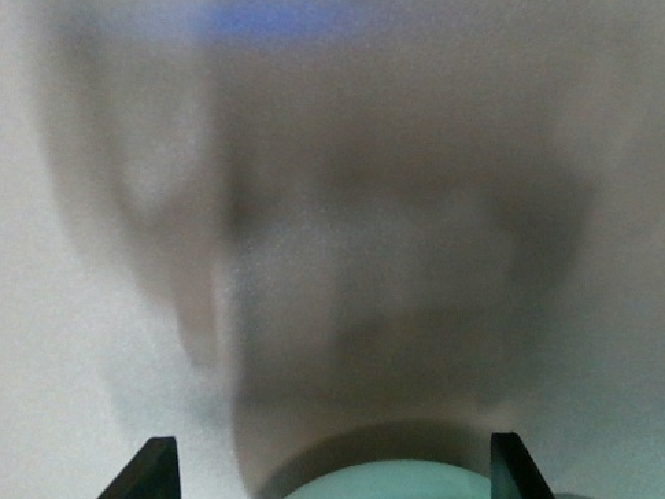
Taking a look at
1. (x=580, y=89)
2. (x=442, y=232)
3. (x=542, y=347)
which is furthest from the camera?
(x=542, y=347)

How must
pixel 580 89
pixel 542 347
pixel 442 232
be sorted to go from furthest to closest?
pixel 542 347
pixel 442 232
pixel 580 89

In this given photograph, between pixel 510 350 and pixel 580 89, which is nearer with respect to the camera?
pixel 580 89

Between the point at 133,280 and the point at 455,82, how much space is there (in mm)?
100

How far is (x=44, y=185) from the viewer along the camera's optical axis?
0.440 ft

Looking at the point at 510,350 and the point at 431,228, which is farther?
the point at 510,350

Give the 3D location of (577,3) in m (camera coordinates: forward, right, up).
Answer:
(0.112, 0.054, 0.054)

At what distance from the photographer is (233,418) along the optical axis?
0.182 metres

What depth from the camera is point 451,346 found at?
0.542 ft

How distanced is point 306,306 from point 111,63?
79mm

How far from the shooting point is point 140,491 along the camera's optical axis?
0.421 ft

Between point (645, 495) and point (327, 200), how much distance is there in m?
0.191

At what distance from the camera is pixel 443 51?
0.117 m

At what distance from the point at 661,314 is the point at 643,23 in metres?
0.093

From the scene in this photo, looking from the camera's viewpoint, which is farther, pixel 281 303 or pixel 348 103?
pixel 281 303

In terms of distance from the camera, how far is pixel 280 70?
0.119m

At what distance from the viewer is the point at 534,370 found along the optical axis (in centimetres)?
17.3

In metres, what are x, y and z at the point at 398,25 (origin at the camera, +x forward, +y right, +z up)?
(0.114, 0.014, 0.049)

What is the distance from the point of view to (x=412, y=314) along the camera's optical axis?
15.8 centimetres

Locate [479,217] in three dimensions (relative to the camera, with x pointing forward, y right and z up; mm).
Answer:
(140, 39, 9)

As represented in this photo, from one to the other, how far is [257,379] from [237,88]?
0.092 metres

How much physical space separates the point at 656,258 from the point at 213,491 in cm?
17.3

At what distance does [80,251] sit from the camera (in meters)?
0.145
